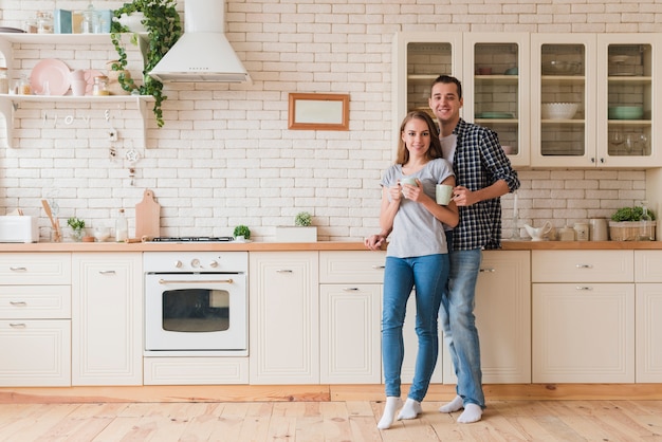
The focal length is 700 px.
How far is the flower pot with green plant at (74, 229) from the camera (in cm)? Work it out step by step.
Edges: (76, 217), (76, 241)
Actual size ≈ 14.6 cm
Size in pixels = 241 - 217 = 24 px
Depth = focal length * actual size / size in pixels = 700 * 14.6 / 24 = 425.8 cm
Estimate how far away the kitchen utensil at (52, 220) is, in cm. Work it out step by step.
Edges: (46, 199), (59, 242)
Actual size ≈ 26.2 cm
Size in pixels = sqrt((59 - 46)^2 + (242 - 199)^2) = 45 px
Depth = focal length * actual size / size in pixels = 700 * 26.2 / 45 = 407.6 cm
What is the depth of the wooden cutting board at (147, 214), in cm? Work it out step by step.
Edges: (148, 188), (147, 238)
Actual size ≈ 29.8 cm
Size in pixels = sqrt((148 - 147)^2 + (238 - 188)^2) = 50 px
Depth = focal length * actual size / size in pixels = 700 * 29.8 / 50 = 417.2 cm
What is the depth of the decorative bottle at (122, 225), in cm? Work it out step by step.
Edges: (121, 208), (121, 241)
Actual size ≈ 19.5 cm
Size in pixels = 241 - 208 = 33 px
Depth = focal length * actual size / size in pixels = 700 * 19.5 / 33 = 413.6 cm
